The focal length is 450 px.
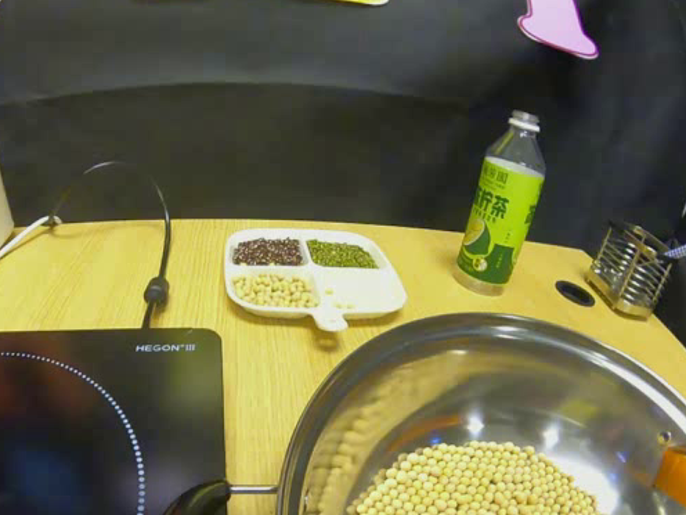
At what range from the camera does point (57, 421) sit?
156 mm

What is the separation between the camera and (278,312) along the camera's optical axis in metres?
0.323

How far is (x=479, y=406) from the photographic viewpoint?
0.243 metres

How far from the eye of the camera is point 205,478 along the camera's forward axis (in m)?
0.149

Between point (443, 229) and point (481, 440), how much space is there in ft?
1.594

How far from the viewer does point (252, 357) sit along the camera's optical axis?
0.935 ft

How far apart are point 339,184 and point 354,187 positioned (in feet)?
0.074

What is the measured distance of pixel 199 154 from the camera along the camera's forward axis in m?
0.579

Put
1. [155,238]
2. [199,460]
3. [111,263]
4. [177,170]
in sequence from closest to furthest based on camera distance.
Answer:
1. [199,460]
2. [111,263]
3. [155,238]
4. [177,170]

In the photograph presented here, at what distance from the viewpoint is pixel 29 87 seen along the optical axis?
0.459 metres

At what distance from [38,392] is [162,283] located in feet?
0.564

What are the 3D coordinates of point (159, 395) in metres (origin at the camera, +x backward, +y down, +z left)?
(-0.187, 0.073, 0.087)

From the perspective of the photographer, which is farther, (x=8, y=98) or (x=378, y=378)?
(x=8, y=98)

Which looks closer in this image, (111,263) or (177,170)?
(111,263)

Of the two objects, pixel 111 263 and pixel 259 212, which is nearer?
pixel 111 263

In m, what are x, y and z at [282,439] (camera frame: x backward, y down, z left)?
(-0.224, 0.114, 0.031)

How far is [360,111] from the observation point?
1.962 ft

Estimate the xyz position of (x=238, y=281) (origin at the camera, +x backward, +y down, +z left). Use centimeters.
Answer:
(-35.3, 2.1, 8.4)

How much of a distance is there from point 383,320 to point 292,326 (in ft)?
0.252

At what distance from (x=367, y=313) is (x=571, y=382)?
16.5 cm

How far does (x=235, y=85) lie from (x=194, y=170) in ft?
0.495

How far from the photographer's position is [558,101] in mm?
624

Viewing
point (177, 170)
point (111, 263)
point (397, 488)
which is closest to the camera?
point (397, 488)
